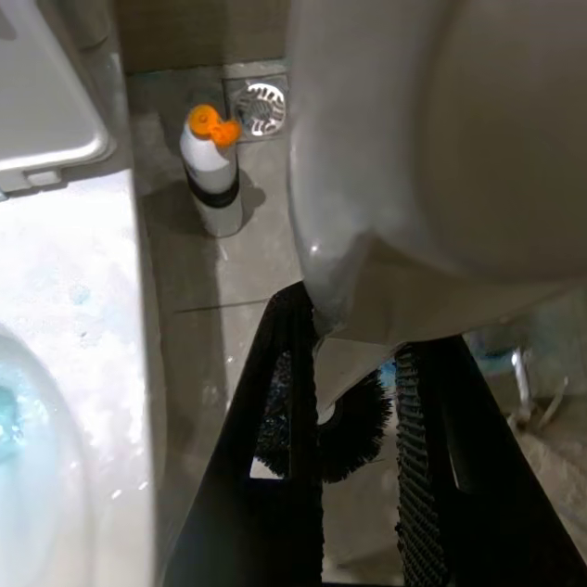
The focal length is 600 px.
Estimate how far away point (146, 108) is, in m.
0.894
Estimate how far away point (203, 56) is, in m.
0.879
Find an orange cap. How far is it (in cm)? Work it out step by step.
Position in the image: (211, 128)
Edge pixels: (190, 114), (236, 139)
Size in pixels = sqrt((236 - 190)**2 + (139 - 114)**2) = 52 px
Actual size ~ 5.4 cm
Depth = focal length * actual size / size in pixels = 600 * 5.4 / 52 = 62.3 cm
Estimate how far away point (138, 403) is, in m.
0.426
